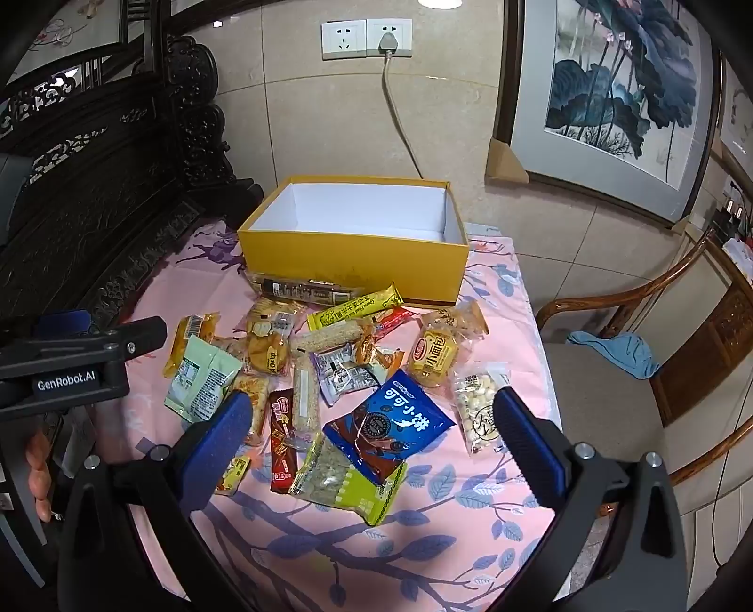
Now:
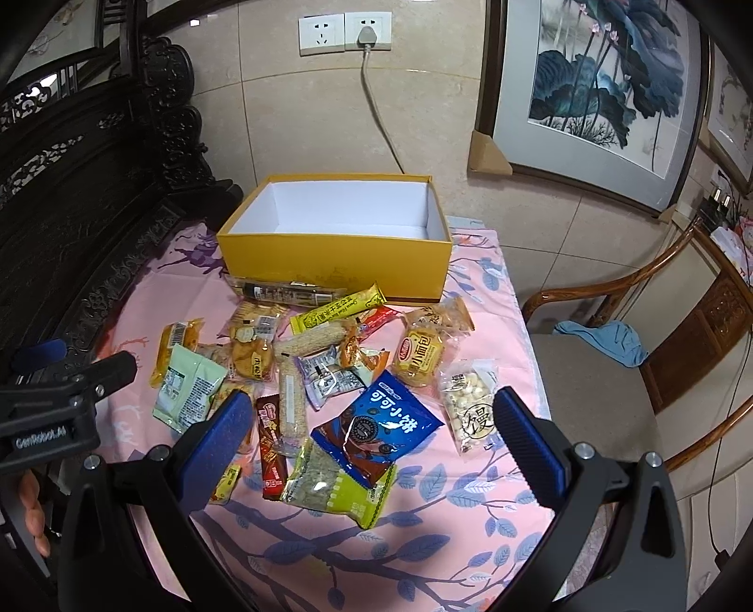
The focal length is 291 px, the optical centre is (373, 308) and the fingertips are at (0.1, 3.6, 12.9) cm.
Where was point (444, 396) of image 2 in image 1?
[457, 397]
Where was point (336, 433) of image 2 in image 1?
[348, 429]
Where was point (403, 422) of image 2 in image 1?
[415, 421]
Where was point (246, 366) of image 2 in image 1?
[261, 359]
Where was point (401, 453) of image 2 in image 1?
[412, 451]
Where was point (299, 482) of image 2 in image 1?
[308, 476]
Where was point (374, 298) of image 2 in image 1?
[391, 298]
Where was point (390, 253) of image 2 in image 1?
[408, 255]
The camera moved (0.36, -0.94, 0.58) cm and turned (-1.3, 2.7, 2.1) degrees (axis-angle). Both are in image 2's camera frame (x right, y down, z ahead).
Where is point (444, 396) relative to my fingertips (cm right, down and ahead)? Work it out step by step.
In image 1: (457, 397)
Lens distortion: small
Corrected for the turn = (457, 397) rotated by (1.3, -2.7, -2.1) degrees = (445, 386)
Disparity in y = 386 - 396 = -10 px
Pixels from centre = 386 - 308 = 78 px
Depth = (focal length · move down - pixels from centre · move ahead) / disparity = (291 · (-0.94) - 78 · 0.58) / (-10) = (-273.54 - 45.24) / (-10) = -318.78 / (-10) = 31.9 cm
Right of the camera ≈ 8.2 cm
Down from the camera ≈ 10.2 cm
From the fingertips = (right, down, depth) - fingertips = (8.2, 10.2, 31.9) - (0.1, 3.6, 12.9) = (8.1, 6.6, 19.0) cm
Would the fingertips close on that exact spot? no
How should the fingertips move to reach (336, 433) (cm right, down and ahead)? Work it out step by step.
In image 1: (348, 429)
Lens distortion: too large to triangulate
Estimated depth ≈ 27.8 cm
Right of the camera ≈ -3.8 cm
Down from the camera ≈ 12.9 cm
From the fingertips = (right, down, depth) - fingertips = (-3.8, 12.9, 27.8) - (0.1, 3.6, 12.9) = (-3.9, 9.3, 14.9) cm
Would the fingertips close on that exact spot? no
